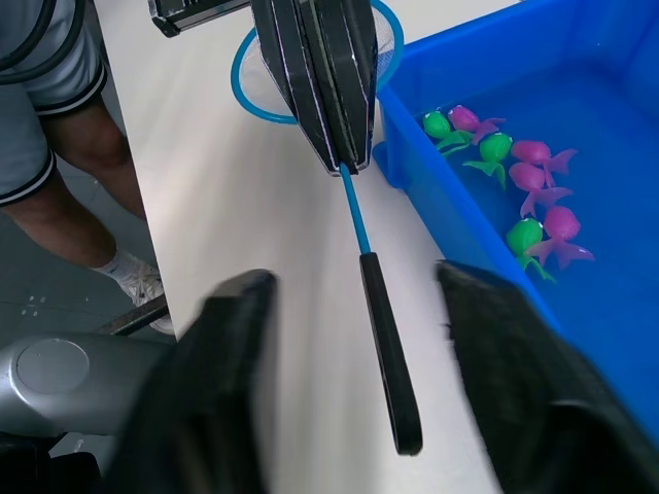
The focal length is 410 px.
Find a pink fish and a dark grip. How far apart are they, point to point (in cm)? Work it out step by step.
Pink fish: pixel (561, 225), depth ≈ 21.8 cm
Dark grip: pixel (402, 401), depth ≈ 8.0 cm
Difference in the image plane ≈ 12.1 cm
Depth difference = 21.8 - 8.0 = 13.8 cm
Distance = √(difference in the image plane² + depth difference²) = √(12.1² + 13.8²) = 18.4 cm
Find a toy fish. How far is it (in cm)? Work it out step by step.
Position in the image: (531, 151)
Edge pixels: (531, 141), (566, 172)
Size in pixels = √((566 - 531)² + (172 - 141)²) = 47 px
Actual size ≈ 3.0 cm
Distance = focal length × actual size / size in pixels = 410 × 3.0 / 47 = 26.2 cm
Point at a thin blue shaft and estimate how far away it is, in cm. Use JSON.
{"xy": [362, 237], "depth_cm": 10.2}
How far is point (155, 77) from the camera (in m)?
0.403
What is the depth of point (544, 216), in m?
0.231
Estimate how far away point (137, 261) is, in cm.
94.4
